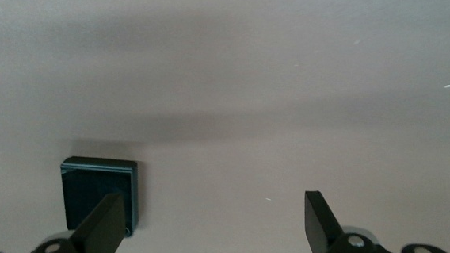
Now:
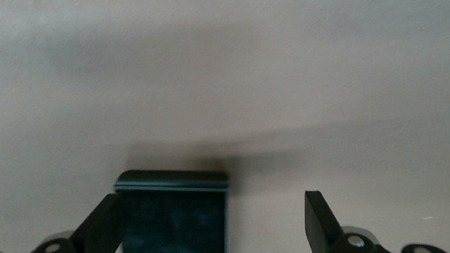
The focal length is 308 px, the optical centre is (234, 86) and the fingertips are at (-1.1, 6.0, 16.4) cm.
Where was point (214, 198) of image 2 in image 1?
[123, 177]
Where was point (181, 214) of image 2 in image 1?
[103, 186]
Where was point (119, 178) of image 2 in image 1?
[65, 160]
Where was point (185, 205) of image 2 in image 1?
[106, 180]
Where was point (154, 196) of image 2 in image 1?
[88, 173]
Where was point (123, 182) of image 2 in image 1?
[68, 164]
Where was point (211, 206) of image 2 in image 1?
[121, 182]
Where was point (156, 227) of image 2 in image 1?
[87, 194]
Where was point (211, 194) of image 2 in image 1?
[122, 174]
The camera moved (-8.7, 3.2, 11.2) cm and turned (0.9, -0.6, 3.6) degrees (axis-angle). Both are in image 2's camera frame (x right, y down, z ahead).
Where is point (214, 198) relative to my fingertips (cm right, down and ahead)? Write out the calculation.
In image 1: (123, 177)
Lens distortion: small
With the camera's turn undone = (123, 177) rotated by (-0.9, 0.6, -3.6) degrees = (132, 189)
Disparity in x = 132 − 214 = -82 px
Pixels from centre = 132 − 234 = -102 px
Depth = (focal length × move right − pixels from centre × move ahead) ÷ disparity = (308 × (-8.7) − (-102) × 11.2) ÷ (-82) = (-2679.6 − (-1142.4)) ÷ (-82) = -1537.2 ÷ (-82) = 18.7 cm
Right of the camera = (x − centre x) × depth ÷ focal length = (214 − 234) × 18.7 ÷ 308 = -1.2 cm
Down from the camera = (y − centre y) × depth ÷ focal length = (198 − 86) × 18.7 ÷ 308 = 6.8 cm
From the fingertips = (right, down, depth) − fingertips = (-1.2, 6.8, 18.7) − (-1.1, 6.0, 16.4) = (-0.1, 0.8, 2.3) cm
Is that point where the fingertips would close? no
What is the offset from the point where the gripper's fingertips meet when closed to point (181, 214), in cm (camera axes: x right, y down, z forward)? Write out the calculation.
In image 1: (103, 186)
Lens distortion: small
With the camera's turn undone = (103, 186) rotated by (-0.9, 0.6, -3.6) degrees = (113, 199)
Disparity in x = 113 − 181 = -68 px
Pixels from centre = 113 − 234 = -121 px
Depth = (focal length × move right − pixels from centre × move ahead) ÷ disparity = (308 × (-8.7) − (-121) × 11.2) ÷ (-68) = (-2679.6 − (-1355.2)) ÷ (-68) = -1324.4 ÷ (-68) = 19.5 cm
Right of the camera ≈ -3.4 cm
Down from the camera ≈ 8.2 cm
From the fingertips = (right, down, depth) − fingertips = (-3.4, 8.2, 19.5) − (-1.1, 6.0, 16.4) = (-2.3, 2.2, 3.1) cm
Is that point where the fingertips would close? no
